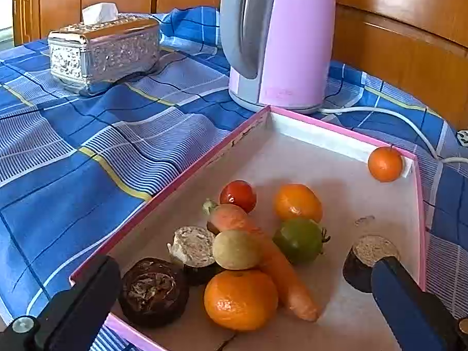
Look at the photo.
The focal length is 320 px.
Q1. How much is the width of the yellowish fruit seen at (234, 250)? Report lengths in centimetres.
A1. 2.7cm wide.

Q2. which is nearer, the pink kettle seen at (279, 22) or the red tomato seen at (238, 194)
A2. Looks like the red tomato.

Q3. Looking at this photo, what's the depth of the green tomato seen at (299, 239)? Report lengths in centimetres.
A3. About 20.4cm from the camera.

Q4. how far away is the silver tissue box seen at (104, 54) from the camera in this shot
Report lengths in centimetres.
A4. It's about 42.0cm away.

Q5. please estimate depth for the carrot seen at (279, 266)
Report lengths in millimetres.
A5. Roughly 182mm.

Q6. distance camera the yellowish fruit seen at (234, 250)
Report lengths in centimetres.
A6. 17.1cm or so.

